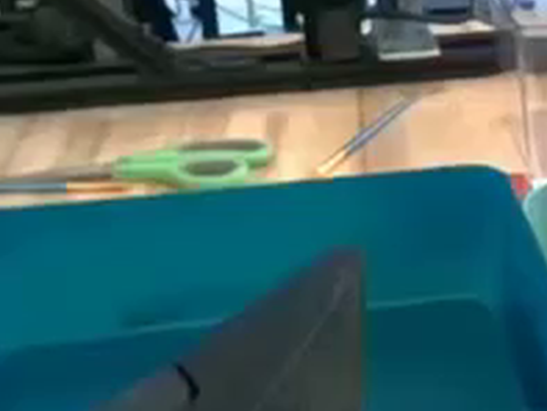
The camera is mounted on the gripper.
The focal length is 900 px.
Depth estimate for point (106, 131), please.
Roughly 28.3 in

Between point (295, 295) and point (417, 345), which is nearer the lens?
Point (295, 295)

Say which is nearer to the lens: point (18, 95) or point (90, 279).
Point (90, 279)

